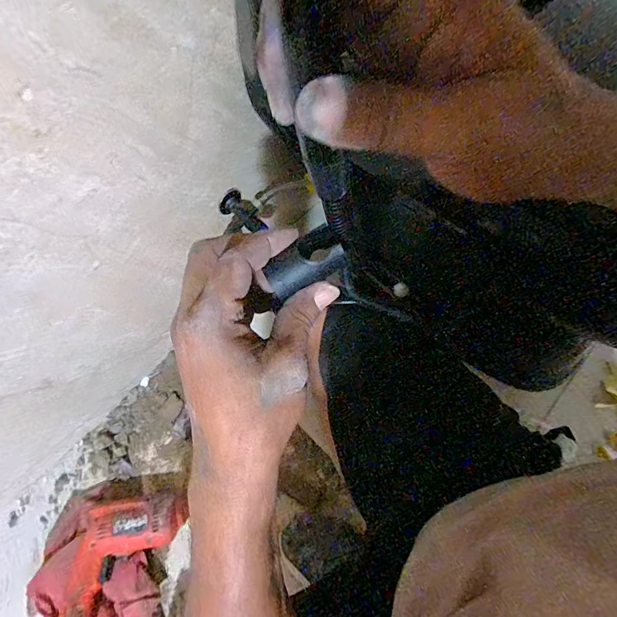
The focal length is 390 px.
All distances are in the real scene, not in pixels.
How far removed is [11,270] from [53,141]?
164mm

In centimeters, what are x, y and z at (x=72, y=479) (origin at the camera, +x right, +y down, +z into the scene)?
(-45.6, 32.8, 74.7)

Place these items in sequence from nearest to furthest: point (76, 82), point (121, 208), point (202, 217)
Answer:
point (76, 82) < point (121, 208) < point (202, 217)

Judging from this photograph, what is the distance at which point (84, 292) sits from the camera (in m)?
0.562

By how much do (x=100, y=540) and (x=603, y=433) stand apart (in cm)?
83.8

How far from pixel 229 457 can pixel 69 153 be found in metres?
0.391

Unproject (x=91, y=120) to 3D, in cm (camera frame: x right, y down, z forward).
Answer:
(-23.6, -20.4, 41.3)

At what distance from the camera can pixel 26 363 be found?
1.852 ft

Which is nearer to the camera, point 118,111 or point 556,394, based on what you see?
point 118,111

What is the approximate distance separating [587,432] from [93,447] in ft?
2.900

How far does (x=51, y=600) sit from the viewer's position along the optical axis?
60.7 cm

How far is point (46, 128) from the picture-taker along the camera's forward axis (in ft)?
1.263

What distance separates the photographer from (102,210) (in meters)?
0.496

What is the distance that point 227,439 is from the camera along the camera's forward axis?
0.691ft

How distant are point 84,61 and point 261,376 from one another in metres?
0.376

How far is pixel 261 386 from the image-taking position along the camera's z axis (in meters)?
0.211

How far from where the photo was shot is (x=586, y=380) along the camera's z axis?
697 mm

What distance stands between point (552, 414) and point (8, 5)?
858mm

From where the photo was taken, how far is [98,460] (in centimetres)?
75.4

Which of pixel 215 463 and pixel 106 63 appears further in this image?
pixel 106 63

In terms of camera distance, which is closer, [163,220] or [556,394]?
[163,220]

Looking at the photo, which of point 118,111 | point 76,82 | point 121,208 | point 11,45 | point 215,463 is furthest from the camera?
point 121,208

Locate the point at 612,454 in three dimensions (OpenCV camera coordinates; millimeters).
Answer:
(480, 231, 649)
